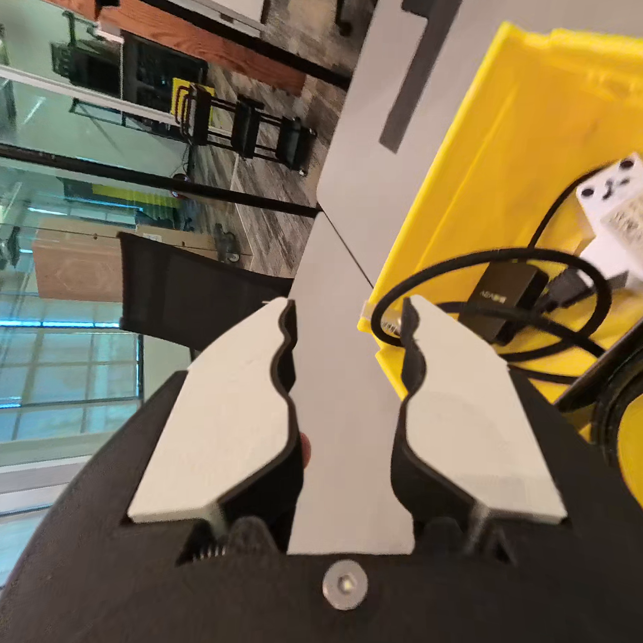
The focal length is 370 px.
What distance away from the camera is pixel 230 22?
3.317m

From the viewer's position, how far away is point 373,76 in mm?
494

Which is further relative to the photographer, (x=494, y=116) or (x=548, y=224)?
(x=548, y=224)

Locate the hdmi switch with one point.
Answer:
(509, 301)

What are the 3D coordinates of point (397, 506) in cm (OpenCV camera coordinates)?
(9.3, 22.1, 42.2)

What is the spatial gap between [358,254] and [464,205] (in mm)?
262

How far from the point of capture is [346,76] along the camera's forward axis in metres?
1.974

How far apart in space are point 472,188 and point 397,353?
0.133 meters

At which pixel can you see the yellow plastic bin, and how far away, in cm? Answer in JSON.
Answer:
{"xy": [502, 140], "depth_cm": 22.6}

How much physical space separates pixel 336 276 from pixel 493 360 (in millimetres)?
486

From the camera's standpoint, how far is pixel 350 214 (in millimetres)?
533

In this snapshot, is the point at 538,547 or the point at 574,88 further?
the point at 574,88

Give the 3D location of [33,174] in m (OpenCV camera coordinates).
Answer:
(-3.446, -1.775, 4.787)

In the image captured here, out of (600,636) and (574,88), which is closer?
(600,636)

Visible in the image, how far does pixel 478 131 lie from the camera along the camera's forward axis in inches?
8.68

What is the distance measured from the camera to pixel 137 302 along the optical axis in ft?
3.549

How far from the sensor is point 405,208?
1.381ft

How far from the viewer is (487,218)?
0.264m

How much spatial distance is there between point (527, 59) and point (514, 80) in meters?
0.010
